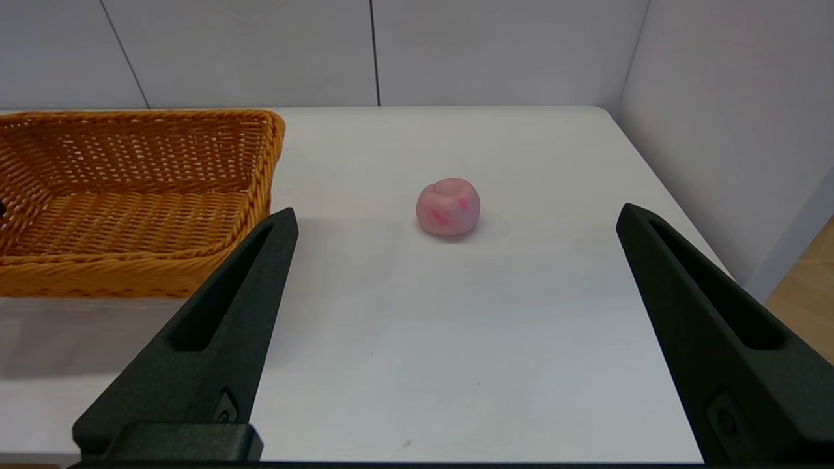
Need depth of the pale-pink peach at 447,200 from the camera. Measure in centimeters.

39.1

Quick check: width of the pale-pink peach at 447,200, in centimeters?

6.1

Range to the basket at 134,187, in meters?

0.459

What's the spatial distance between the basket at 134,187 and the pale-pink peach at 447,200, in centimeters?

34.6

